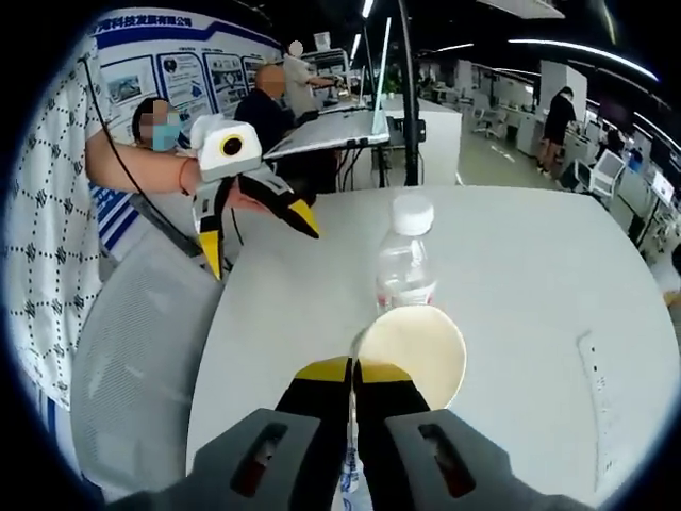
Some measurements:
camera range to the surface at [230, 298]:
33 centimetres.
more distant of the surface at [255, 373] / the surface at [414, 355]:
The surface at [255, 373].
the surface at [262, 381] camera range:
23 centimetres.
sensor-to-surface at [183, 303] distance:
31 centimetres.
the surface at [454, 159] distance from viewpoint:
168 centimetres.
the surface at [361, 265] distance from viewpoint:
35 centimetres.
